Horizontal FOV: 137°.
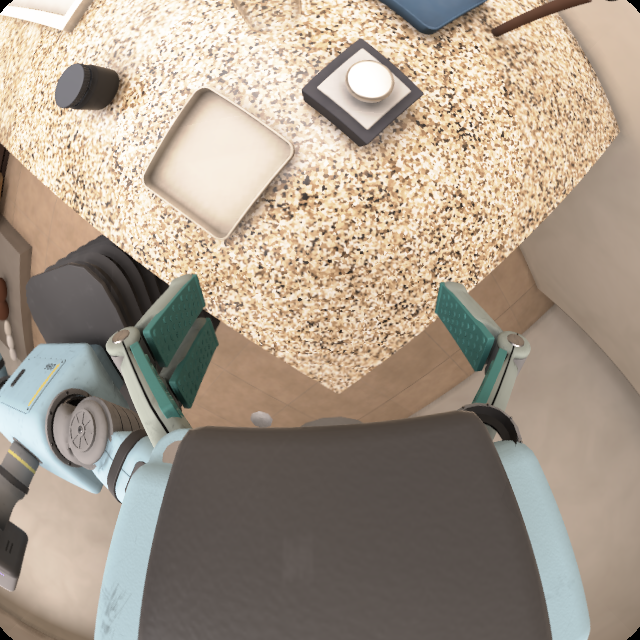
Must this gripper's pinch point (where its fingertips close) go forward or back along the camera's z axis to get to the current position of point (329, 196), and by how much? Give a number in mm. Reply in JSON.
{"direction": "forward", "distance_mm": 175}

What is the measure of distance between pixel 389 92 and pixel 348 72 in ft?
0.132

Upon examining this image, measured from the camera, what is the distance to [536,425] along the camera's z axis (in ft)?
3.825

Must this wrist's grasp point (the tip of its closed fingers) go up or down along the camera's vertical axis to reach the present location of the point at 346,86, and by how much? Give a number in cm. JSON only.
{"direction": "up", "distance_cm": 20.0}

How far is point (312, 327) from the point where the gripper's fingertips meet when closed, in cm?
28.7

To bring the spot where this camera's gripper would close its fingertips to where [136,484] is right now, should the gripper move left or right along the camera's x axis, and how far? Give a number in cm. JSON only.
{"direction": "left", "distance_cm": 3.5}

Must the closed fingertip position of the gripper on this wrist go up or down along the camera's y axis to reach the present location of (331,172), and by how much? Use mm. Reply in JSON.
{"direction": "up", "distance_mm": 170}

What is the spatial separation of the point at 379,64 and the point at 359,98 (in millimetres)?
41

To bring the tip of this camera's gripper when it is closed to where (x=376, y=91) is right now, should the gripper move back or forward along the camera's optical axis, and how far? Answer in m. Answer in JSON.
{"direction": "forward", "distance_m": 0.037}

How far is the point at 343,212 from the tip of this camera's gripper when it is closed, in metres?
0.228

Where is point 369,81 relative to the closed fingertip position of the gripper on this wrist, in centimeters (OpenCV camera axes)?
(4.2, -19.9, 3.2)

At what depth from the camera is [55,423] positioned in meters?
0.202

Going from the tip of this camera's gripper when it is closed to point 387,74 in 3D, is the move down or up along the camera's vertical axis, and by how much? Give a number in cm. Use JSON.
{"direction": "up", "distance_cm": 20.7}

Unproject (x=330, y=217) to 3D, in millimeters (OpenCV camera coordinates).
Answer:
(13, -130, 323)

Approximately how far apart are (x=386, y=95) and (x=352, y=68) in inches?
1.54

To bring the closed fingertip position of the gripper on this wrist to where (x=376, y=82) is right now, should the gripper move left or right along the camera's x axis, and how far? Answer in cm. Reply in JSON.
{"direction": "right", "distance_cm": 4.8}

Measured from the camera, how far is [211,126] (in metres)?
0.247

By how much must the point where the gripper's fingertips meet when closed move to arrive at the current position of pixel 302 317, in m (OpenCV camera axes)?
(-0.028, 0.005, 0.276)

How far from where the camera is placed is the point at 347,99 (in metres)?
0.197

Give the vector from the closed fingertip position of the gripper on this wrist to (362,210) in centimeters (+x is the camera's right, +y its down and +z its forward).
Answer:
(5.3, -13.1, 18.5)
